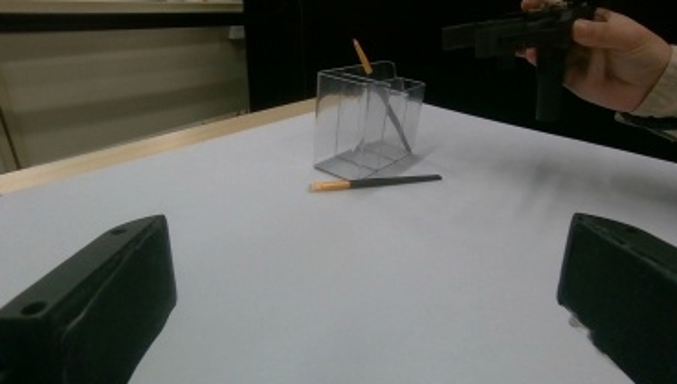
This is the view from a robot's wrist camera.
### Find the depth of the surface at (19, 26). Report lengths in meters. Answer in a sentence.
The photo places the surface at (19, 26) at a depth of 0.857 metres.

### What's the range from the camera to the holder near (369, 120), in meters? Answer in a sentence.
From the viewpoint of this photo, the holder near (369, 120) is 0.375 metres away.

### Give the depth of the surface at (15, 120) relative to the camera. Report lengths in meters. Answer in a sentence.
Seen from the camera, the surface at (15, 120) lies at a depth of 1.216 metres.

